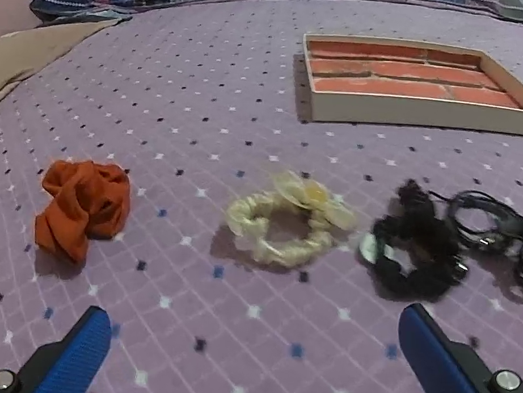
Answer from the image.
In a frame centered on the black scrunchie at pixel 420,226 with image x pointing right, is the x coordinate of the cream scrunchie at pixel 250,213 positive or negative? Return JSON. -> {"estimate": "negative"}
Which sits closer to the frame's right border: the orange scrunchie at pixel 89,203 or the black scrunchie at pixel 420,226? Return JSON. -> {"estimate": "the black scrunchie"}
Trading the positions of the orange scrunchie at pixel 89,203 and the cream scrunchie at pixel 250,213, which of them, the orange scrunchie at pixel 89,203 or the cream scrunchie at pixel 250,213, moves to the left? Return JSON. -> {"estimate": "the cream scrunchie"}
